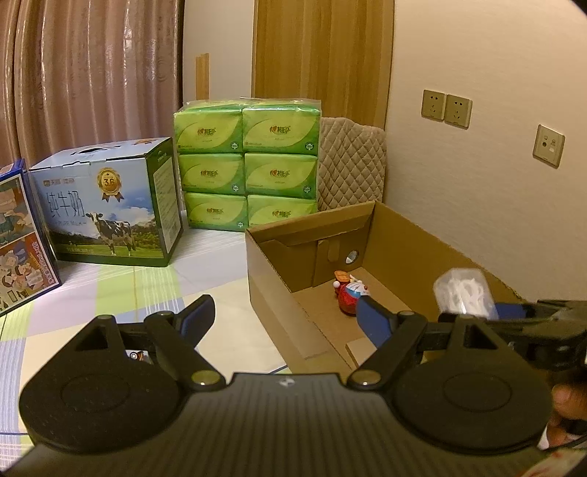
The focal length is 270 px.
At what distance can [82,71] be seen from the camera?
2.725 feet

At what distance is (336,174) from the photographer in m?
0.74

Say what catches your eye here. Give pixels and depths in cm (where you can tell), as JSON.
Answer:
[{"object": "blue picture box", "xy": [22, 250]}, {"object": "milk carton box", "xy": [106, 205], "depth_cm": 37.1}, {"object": "open cardboard box", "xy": [278, 264]}]

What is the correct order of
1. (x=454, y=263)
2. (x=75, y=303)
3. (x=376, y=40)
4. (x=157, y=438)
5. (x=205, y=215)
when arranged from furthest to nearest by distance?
(x=376, y=40) → (x=205, y=215) → (x=75, y=303) → (x=454, y=263) → (x=157, y=438)

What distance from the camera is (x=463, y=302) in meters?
0.20

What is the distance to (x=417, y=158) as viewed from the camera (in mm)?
795

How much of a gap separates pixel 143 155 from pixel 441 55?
0.82 meters

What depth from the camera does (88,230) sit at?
392 mm

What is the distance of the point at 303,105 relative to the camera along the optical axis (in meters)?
0.42

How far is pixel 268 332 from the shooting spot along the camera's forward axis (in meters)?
0.34

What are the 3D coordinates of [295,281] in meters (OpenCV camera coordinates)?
(0.014, 0.071, 0.396)

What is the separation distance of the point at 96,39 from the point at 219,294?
131.0 centimetres

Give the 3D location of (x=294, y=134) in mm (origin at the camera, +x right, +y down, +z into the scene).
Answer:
(14, -164, 440)

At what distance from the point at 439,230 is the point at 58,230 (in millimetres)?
1011

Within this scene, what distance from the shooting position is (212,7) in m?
0.66

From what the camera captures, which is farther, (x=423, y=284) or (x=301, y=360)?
(x=423, y=284)

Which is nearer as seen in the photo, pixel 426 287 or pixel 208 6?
pixel 426 287

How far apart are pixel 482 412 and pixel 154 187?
43.4 centimetres
